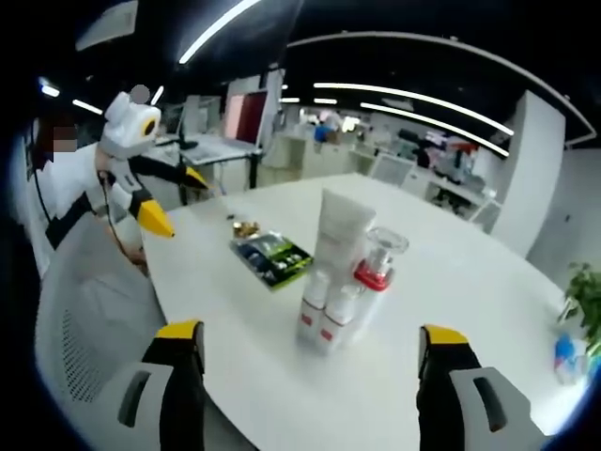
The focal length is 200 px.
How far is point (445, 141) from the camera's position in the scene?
3.504 metres

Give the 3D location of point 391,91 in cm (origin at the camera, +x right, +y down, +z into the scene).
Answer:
(178.0, -324.0, 339.4)

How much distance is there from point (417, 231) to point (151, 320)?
73.7 centimetres

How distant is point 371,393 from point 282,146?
13.202ft

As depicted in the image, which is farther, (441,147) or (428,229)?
(441,147)

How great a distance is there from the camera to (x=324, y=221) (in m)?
0.204

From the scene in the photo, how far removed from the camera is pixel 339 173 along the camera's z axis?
9.044 feet

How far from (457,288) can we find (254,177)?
3.039ft

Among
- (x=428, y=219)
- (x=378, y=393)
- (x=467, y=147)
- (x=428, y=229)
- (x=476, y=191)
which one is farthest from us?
(x=467, y=147)

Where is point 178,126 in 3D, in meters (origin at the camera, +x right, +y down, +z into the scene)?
(-0.949, -0.767, 1.018)

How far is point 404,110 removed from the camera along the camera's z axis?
3.618m

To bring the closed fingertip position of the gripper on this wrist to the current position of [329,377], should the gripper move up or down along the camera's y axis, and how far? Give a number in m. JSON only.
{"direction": "down", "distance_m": 0.122}

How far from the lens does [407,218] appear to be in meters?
0.696

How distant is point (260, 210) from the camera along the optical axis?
0.558 m

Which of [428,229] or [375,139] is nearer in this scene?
[428,229]

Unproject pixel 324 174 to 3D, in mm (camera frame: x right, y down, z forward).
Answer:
(182, -921, 2954)

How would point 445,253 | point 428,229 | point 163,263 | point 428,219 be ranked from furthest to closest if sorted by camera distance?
1. point 428,219
2. point 428,229
3. point 445,253
4. point 163,263

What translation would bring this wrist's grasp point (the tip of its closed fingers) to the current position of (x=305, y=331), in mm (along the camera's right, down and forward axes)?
(-20, 65, 99)

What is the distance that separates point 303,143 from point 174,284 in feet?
11.298

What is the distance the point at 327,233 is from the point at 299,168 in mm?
3671

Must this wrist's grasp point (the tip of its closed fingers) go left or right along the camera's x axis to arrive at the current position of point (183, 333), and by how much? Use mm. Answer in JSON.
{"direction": "left", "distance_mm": 76}

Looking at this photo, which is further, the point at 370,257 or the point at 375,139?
the point at 375,139

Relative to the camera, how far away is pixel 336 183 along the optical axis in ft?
3.011

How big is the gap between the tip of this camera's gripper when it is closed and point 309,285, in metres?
0.076

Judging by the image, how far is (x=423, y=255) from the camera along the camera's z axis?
0.485 meters

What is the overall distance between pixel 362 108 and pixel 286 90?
1.939 meters

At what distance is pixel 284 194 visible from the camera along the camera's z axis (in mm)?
691
